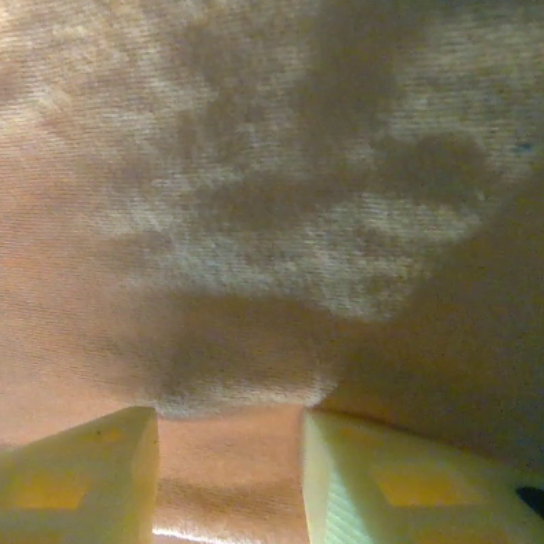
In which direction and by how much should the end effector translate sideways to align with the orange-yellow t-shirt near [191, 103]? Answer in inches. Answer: left by 0.2 inches
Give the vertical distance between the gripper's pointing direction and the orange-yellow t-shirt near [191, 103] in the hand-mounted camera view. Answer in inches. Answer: up by 2.2 inches
